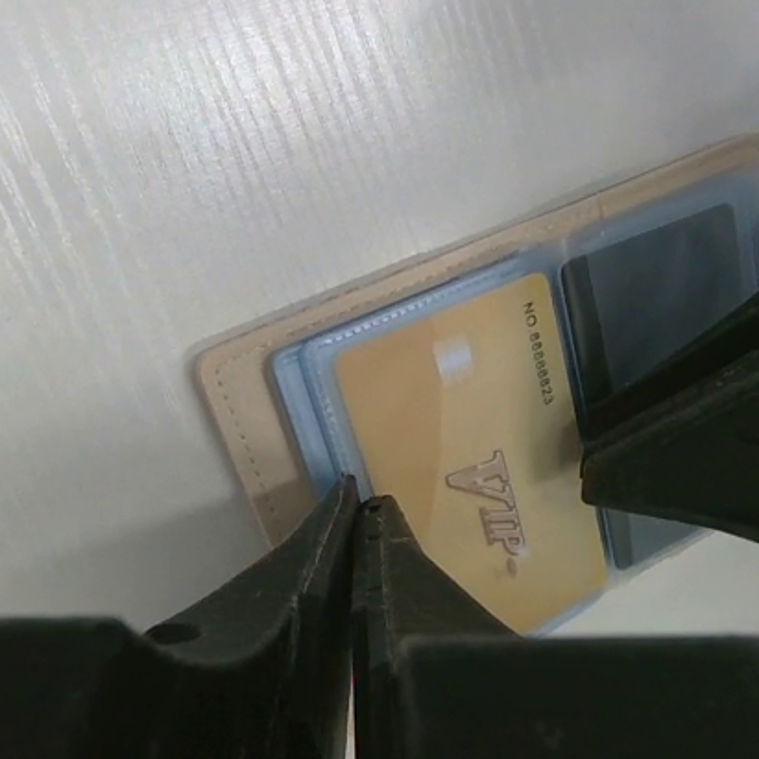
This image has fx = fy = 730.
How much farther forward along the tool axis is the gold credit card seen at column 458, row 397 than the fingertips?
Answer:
0.025 m
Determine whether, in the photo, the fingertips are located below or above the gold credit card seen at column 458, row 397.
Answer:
below
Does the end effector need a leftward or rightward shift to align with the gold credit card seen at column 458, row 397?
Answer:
right
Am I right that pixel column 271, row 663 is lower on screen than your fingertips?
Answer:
yes
